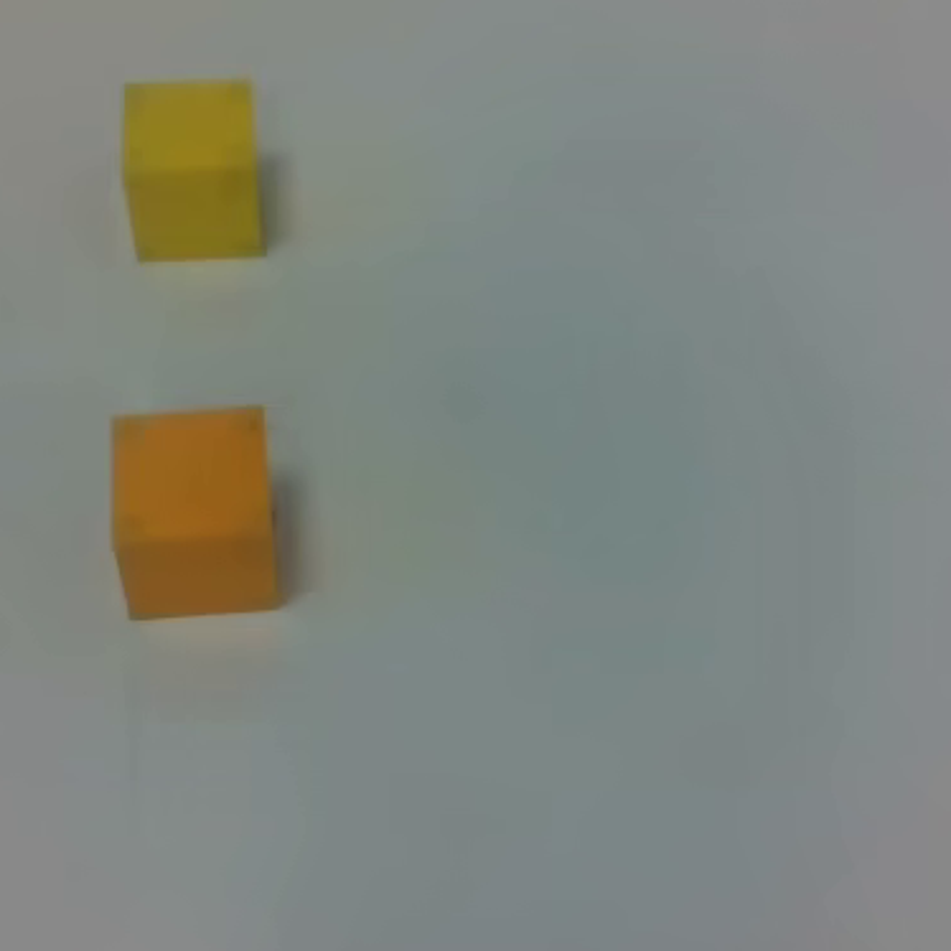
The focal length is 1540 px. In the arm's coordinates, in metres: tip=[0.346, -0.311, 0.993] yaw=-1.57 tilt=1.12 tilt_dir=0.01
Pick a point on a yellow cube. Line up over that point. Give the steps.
Yellow cube: at (191, 169)
Spot straight below the gripper: below the picture
Error right in the picture: about -0.056 m
Error up in the picture: about 0.316 m
Picture right, in the arm's axes = (cos(yaw), sin(yaw)) = (cos(-1.57), sin(-1.57)) = (0.001, -1.000)
Picture up, in the arm's axes = (-sin(yaw), cos(yaw)) = (1.000, 0.001)
Move = error right * picture right + error up * picture up = -0.056 * (0.001, -1.000) + 0.316 * (1.000, 0.001) = (0.316, 0.056) m
Target = tip + move = (0.346, -0.311) + (0.316, 0.056) = (0.662, -0.255) m
Length of the move = sqrt(0.316^2 + 0.056^2) = 0.321 m
Lined up before moving (within 0.02 m)? 0.321 >= 0.02, so no
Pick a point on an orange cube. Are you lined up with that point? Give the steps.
Orange cube: at (191, 514)
Spot straight below the gripper: below the picture
Error right in the picture: about -0.048 m
Error up in the picture: about 0.188 m
Picture right, in the arm's axes = (cos(yaw), sin(yaw)) = (cos(-1.57), sin(-1.57)) = (0.001, -1.000)
Picture up, in the arm's axes = (-sin(yaw), cos(yaw)) = (1.000, 0.001)
Move = error right * picture right + error up * picture up = -0.048 * (0.001, -1.000) + 0.188 * (1.000, 0.001) = (0.188, 0.048) m
Target = tip + move = (0.346, -0.311) + (0.188, 0.048) = (0.534, -0.263) m
Length of the move = sqrt(0.188^2 + 0.048^2) = 0.194 m
Lined up (within 0.02 m)? 0.194 >= 0.02, so no
